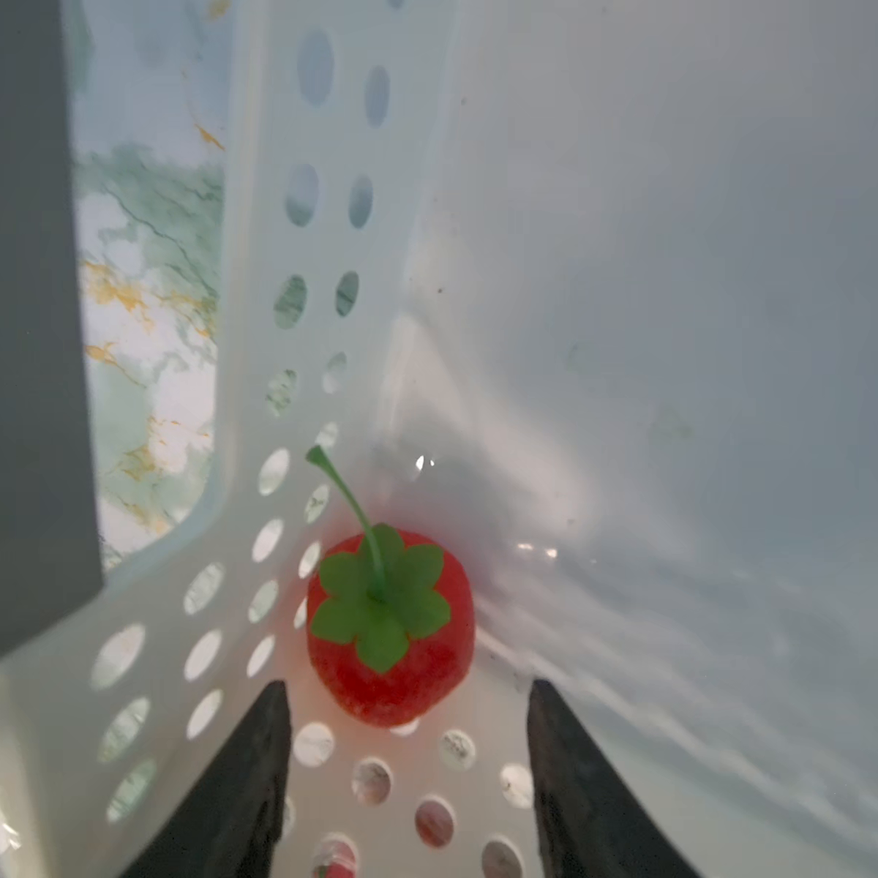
Quick one: lateral offset from the jaws to the red strawberry @ [399, 638]?
0.2 centimetres to the right or so.

Determine if the end effector, advanced 3 centimetres along its pointing direction, would still be short of the red strawberry @ [399, 638].
No.

